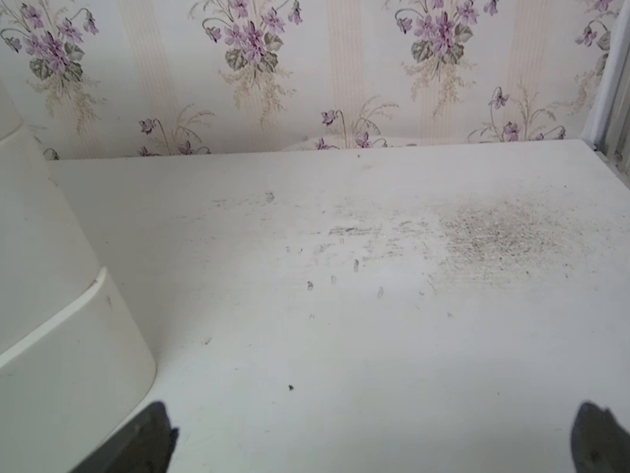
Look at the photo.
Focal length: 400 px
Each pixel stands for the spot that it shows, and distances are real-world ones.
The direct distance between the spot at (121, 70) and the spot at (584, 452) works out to 56.9 centimetres.
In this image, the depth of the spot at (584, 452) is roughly 8.6 centimetres.
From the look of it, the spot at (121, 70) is 50.9 centimetres from the camera.
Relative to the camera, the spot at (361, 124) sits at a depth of 49.8 centimetres.
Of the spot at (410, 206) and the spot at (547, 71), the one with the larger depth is the spot at (547, 71).
